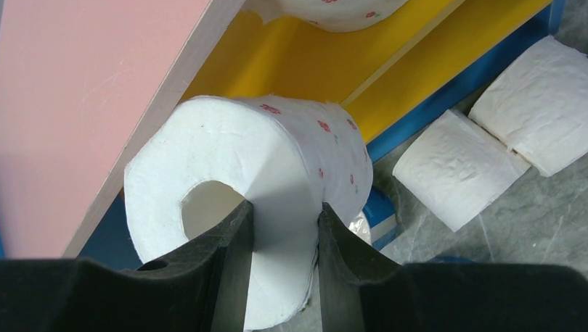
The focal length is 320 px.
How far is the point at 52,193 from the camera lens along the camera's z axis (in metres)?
0.215

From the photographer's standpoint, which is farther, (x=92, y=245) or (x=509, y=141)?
(x=92, y=245)

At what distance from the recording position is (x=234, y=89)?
28.4 cm

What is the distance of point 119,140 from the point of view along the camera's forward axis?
147 mm

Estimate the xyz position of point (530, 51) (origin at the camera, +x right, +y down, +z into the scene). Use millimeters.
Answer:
(226, -110, 295)

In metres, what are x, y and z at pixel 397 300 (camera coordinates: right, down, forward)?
(0.013, 0.017, 0.039)

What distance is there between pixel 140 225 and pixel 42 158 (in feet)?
0.409

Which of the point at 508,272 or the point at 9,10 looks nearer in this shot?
the point at 508,272

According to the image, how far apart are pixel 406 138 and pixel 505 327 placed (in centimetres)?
45.9

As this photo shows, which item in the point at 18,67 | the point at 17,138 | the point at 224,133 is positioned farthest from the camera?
the point at 17,138

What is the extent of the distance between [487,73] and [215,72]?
12.92 inches

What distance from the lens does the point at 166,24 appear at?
0.116 metres

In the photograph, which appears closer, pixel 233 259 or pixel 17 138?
pixel 233 259

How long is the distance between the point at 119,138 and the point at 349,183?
12.3 cm

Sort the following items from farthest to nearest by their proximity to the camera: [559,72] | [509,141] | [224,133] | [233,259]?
[509,141] → [559,72] → [224,133] → [233,259]

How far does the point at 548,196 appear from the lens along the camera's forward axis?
36.8cm

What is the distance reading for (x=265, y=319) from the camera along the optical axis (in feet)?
0.470

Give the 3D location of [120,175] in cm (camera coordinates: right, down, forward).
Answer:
(-8.9, 0.5, 16.1)

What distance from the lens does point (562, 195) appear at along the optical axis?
360 mm

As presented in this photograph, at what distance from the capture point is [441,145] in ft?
1.117

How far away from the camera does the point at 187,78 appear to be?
0.126 m

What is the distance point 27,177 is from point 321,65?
24.8 centimetres

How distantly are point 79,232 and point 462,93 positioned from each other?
0.434 metres
